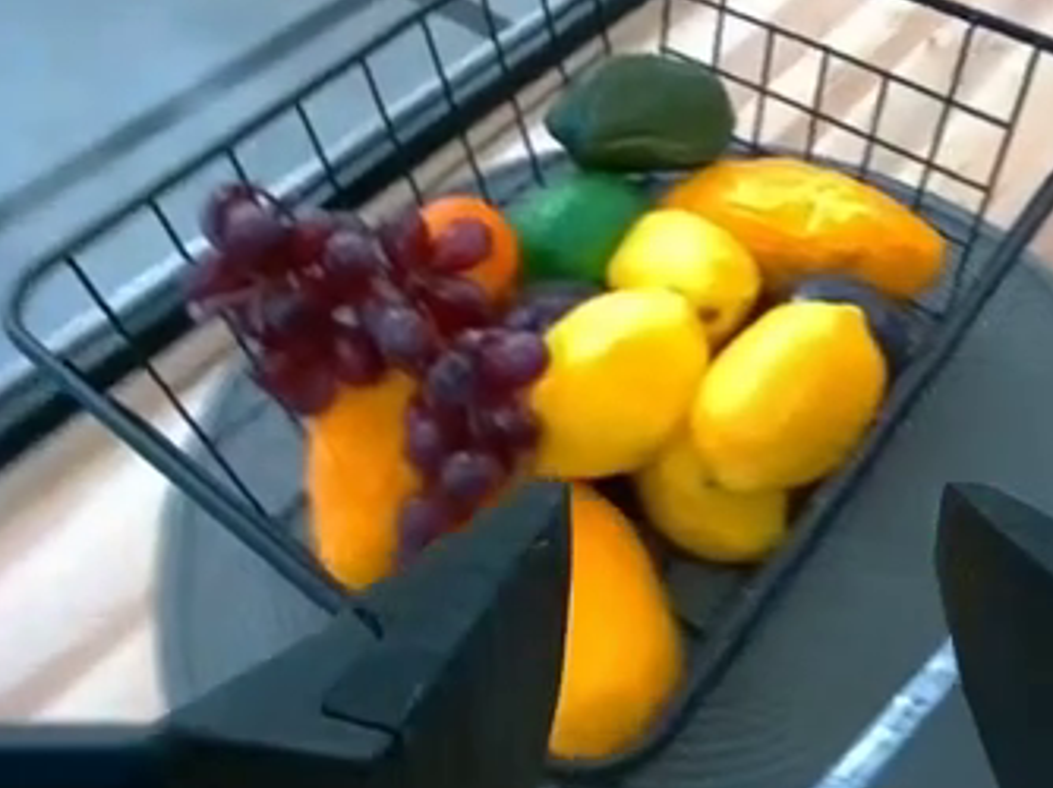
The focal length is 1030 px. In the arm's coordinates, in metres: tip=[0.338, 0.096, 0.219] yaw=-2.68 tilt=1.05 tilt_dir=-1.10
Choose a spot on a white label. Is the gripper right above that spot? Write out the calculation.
White label: at (887, 732)
Going straight down, the gripper lands: below the image
Error right in the image ~ 0.050 m
Error up in the image ~ 0.060 m
Image right, in the arm's axes = (cos(yaw), sin(yaw)) = (cos(-2.68), sin(-2.68)) = (-0.895, -0.445)
Image up, in the arm's axes = (-sin(yaw), cos(yaw)) = (0.445, -0.895)
Move = error right * image right + error up * image up = 0.050 * (-0.895, -0.445) + 0.060 * (0.445, -0.895) = (-0.018, -0.076) m
New position = tip + move = (0.338, 0.096) + (-0.018, -0.076) = (0.320, 0.020) m
Length of the move = sqrt((-0.018)**2 + (-0.076)**2) = 0.078 m
Lined up (within 0.02 m)? 0.078 >= 0.02, so no
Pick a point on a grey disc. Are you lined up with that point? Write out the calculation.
Grey disc: at (1035, 423)
Going straight down, the gripper lands: below the image
Error right in the image ~ 0.120 m
Error up in the image ~ 0.174 m
Image right, in the arm's axes = (cos(yaw), sin(yaw)) = (cos(-2.68), sin(-2.68)) = (-0.895, -0.445)
Image up, in the arm's axes = (-sin(yaw), cos(yaw)) = (0.445, -0.895)
Move = error right * image right + error up * image up = 0.120 * (-0.895, -0.445) + 0.174 * (0.445, -0.895) = (-0.030, -0.209) m
New position = tip + move = (0.338, 0.096) + (-0.030, -0.209) = (0.308, -0.113) m
Length of the move = sqrt((-0.030)**2 + (-0.209)**2) = 0.211 m
Lined up (within 0.02 m)? 0.211 >= 0.02, so no
